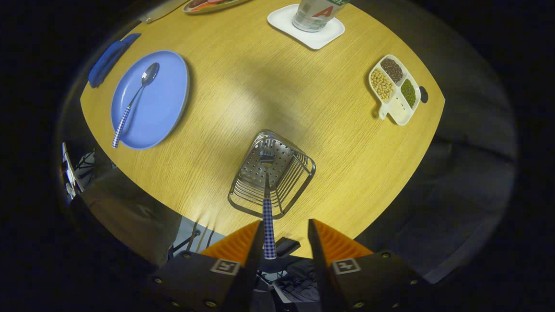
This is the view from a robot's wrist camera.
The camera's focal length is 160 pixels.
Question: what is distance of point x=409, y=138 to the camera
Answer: 11.4 inches

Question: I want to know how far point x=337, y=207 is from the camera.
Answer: 12.7 inches

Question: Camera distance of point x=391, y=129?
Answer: 10.9 inches

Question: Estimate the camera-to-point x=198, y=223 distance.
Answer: 11.6 inches

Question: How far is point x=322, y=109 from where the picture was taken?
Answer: 10.0 inches

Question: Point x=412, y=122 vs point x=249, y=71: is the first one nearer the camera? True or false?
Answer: false

